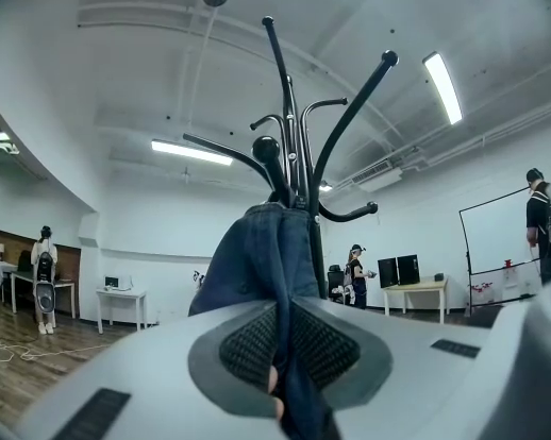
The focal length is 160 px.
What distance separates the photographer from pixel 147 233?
2622mm

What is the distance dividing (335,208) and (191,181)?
3.858 metres

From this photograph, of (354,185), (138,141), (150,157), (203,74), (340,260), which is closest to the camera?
(203,74)

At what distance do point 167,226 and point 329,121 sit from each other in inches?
137.80

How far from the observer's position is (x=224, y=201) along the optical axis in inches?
135.73

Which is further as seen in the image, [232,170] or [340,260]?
[340,260]

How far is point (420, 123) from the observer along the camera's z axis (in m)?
2.019

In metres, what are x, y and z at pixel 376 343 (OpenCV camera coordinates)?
(0.040, 0.051, 0.049)

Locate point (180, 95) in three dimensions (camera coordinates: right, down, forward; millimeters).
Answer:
(-1283, -1656, 1636)

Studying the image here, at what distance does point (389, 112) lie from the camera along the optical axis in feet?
6.431

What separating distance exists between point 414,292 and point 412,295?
0.082m

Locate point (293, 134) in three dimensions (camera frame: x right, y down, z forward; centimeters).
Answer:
(2.6, -13.2, 22.9)

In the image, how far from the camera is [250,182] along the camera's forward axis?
141.07 inches

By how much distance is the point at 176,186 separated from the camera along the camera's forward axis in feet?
9.901

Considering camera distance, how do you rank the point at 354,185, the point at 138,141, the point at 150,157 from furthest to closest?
the point at 354,185, the point at 150,157, the point at 138,141

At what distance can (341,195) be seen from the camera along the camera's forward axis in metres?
4.367

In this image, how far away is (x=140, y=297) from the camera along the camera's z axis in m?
2.184

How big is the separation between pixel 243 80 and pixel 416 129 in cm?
311.2

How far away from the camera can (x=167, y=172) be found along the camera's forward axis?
2.818m

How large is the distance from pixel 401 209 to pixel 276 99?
3.313m

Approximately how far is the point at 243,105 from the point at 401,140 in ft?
9.964

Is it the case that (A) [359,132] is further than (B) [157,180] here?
No
